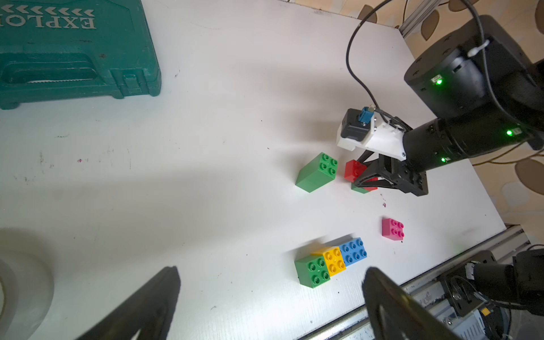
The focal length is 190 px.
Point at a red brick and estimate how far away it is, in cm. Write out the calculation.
Location: (354, 170)
Endpoints: (344, 178), (359, 162)
Size in pixels = √((359 - 344)² + (178 - 162)²) = 22 px
Real size ≈ 4.0 cm
Distance = focal length × real size / size in pixels = 190 × 4.0 / 22 = 34.5 cm
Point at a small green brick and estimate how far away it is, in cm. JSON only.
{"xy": [360, 189], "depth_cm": 37.5}
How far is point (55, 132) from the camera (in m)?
0.254
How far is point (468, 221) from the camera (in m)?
0.464
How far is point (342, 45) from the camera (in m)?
0.549
